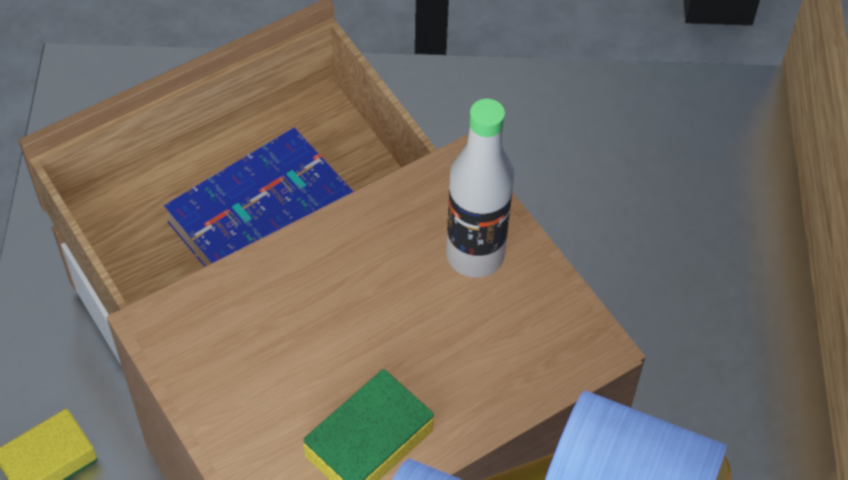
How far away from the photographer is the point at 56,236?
1757 mm

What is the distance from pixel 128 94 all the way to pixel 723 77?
823 mm

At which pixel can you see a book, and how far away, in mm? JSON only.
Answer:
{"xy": [254, 198], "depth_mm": 1722}

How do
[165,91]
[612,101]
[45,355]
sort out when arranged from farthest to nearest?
1. [612,101]
2. [45,355]
3. [165,91]

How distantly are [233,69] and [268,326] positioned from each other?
36.0 cm

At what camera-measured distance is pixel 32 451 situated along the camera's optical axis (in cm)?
171.9

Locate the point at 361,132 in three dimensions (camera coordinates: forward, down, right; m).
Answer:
(1.817, -0.126, -0.073)

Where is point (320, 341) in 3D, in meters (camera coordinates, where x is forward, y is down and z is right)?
(1.506, 0.099, -0.101)

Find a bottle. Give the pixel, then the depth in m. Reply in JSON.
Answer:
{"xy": [480, 196], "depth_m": 1.431}

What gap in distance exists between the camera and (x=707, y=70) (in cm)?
207.9

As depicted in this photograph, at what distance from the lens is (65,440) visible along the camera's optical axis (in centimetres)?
172.7

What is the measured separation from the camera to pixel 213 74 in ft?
5.685

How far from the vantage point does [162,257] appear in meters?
1.718

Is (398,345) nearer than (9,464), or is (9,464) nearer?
(398,345)

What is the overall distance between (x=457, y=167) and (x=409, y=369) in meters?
0.206

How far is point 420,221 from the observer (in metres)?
1.584

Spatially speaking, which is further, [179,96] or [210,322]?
[179,96]

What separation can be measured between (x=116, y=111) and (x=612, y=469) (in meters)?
0.792

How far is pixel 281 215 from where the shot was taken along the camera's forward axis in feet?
5.610
